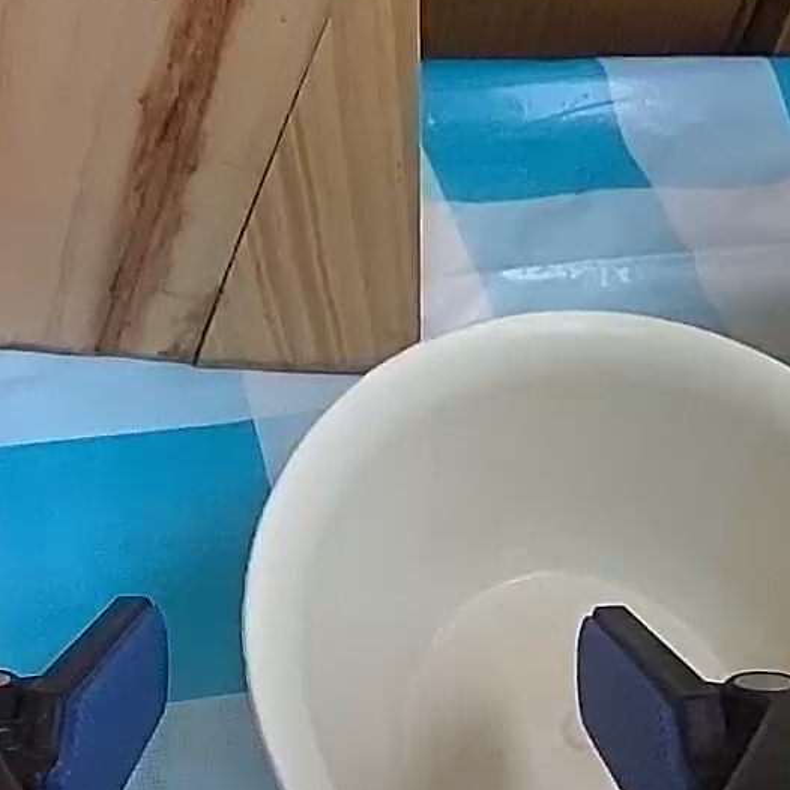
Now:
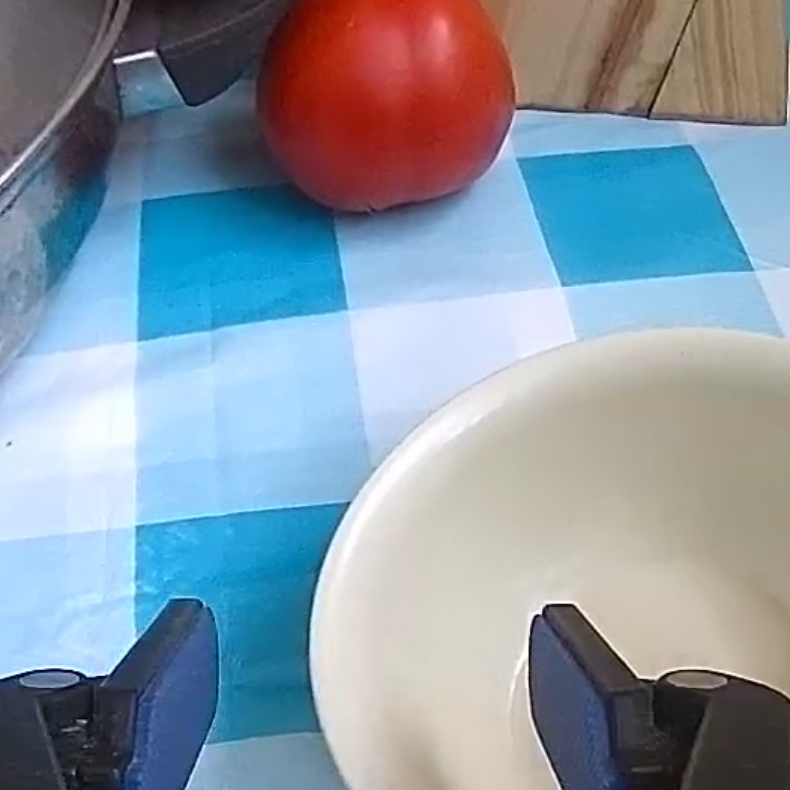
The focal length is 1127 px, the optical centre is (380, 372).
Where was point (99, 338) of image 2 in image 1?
out of view
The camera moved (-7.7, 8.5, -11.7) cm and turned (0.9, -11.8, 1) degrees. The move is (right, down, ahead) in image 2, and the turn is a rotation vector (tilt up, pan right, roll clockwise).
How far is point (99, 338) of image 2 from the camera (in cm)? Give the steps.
In image 1: out of view, so can't triangulate
Depth by eye ≈ 29.4 cm
